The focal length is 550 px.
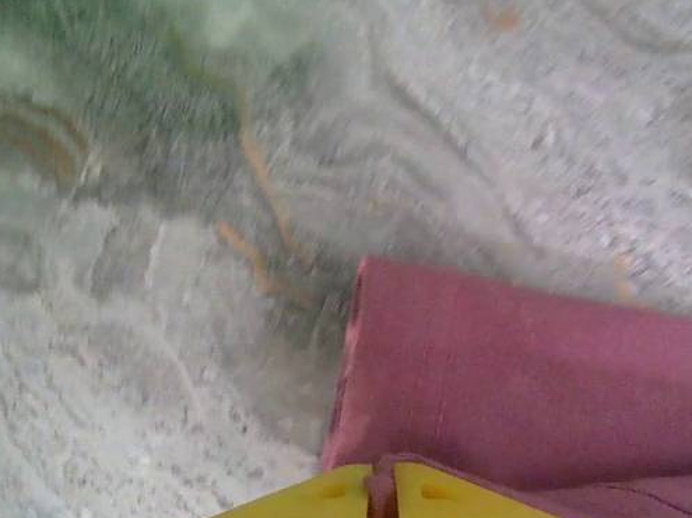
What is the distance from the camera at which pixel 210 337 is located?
0.13 meters

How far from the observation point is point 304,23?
133mm

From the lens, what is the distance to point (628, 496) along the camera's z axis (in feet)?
0.45

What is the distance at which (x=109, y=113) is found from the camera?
13.1cm

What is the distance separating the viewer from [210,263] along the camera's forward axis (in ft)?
0.43

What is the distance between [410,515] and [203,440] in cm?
7.8

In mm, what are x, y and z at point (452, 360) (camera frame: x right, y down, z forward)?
(26, 25, 134)

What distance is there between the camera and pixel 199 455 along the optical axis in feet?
0.43

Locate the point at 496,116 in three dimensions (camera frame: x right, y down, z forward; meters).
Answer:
(0.037, -0.035, 0.136)

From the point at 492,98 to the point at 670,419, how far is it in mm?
96

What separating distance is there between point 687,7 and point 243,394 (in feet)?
0.49

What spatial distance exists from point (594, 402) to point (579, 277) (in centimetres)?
3.3

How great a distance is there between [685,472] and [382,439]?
0.275 feet

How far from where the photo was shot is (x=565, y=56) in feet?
0.45

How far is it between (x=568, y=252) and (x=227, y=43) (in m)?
0.10

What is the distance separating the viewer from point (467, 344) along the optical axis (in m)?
0.14

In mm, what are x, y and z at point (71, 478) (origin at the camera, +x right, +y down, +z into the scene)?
(-66, 53, 131)

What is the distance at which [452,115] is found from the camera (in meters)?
0.14
